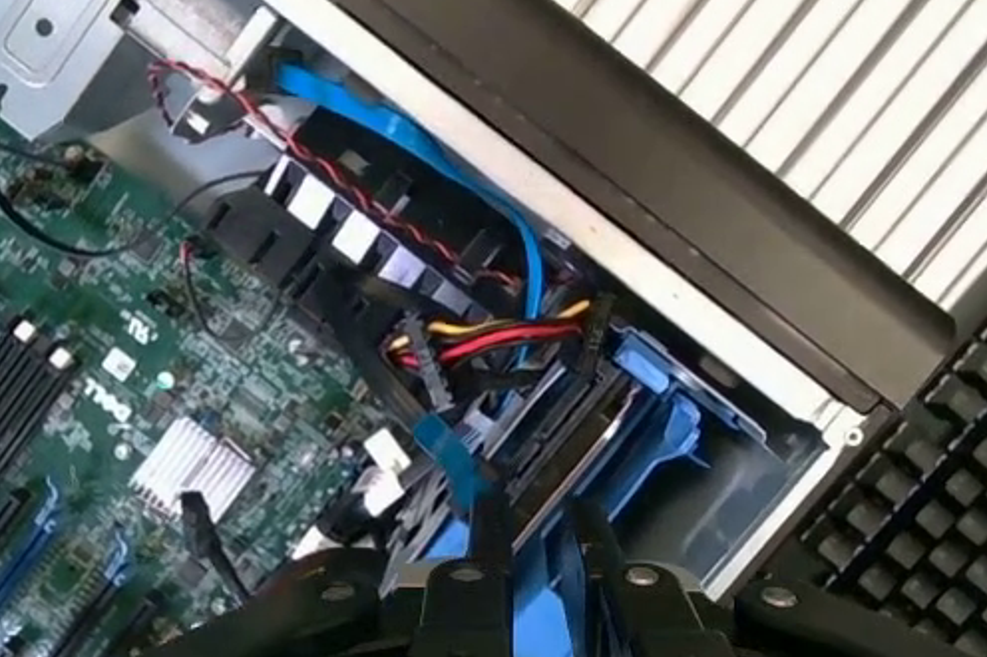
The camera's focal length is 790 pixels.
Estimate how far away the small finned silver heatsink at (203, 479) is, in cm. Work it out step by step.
Real span ~ 4.5 cm
Opposite edges: (156, 446), (234, 501)
Span in the image = sqrt((234 - 156)**2 + (501 - 446)**2) = 95 px
Distance from the camera = focal length * real span / span in the image = 790 * 4.5 / 95 = 37.4 cm
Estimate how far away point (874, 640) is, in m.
0.09
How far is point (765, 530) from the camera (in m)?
0.22
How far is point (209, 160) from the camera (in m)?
0.37
